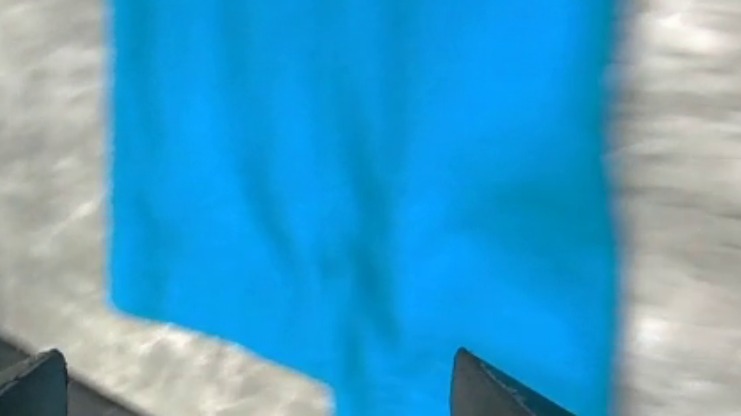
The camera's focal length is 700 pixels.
Question: Do you need to move left to be aligned with the cloth at [362, 50]? Answer yes or no.
Answer: No

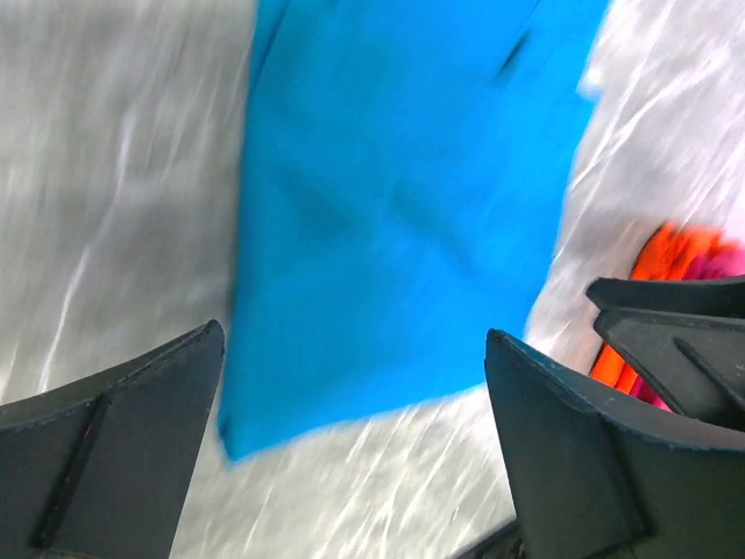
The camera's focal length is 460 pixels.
Question: Do you need to move left to be aligned with the cloth at [414, 127]? Answer yes or no.
Answer: No

